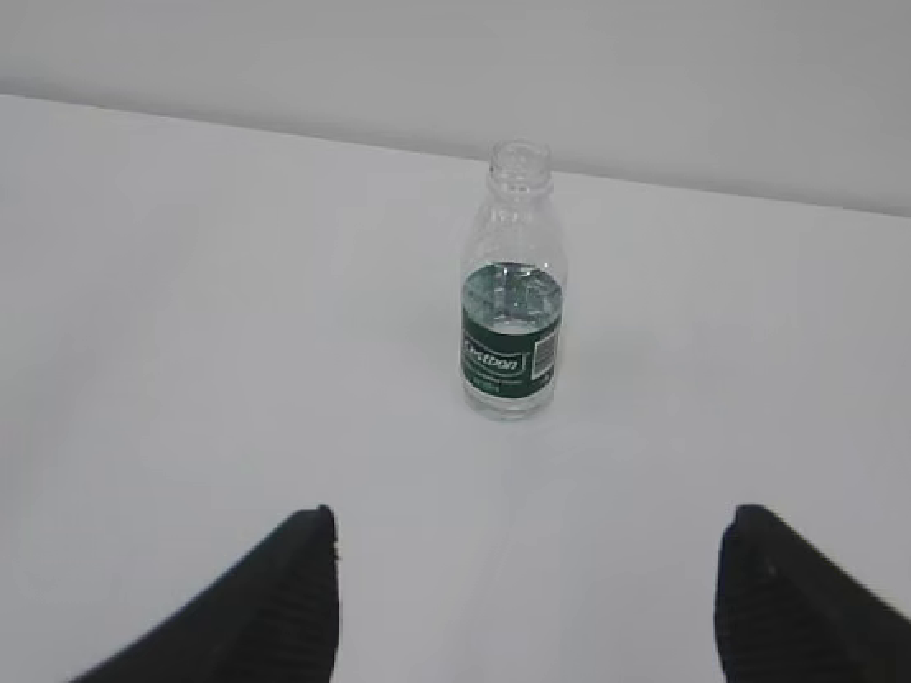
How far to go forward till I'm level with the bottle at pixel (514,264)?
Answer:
298 mm along the approach axis.
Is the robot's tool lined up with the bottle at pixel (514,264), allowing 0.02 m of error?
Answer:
No
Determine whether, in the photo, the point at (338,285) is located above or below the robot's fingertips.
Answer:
In the photo, the point at (338,285) is above the robot's fingertips.
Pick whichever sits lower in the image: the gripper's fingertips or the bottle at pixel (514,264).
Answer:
In the image, the gripper's fingertips appear lower than the bottle at pixel (514,264).
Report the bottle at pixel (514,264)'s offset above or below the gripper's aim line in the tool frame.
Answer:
Move 51 mm down.
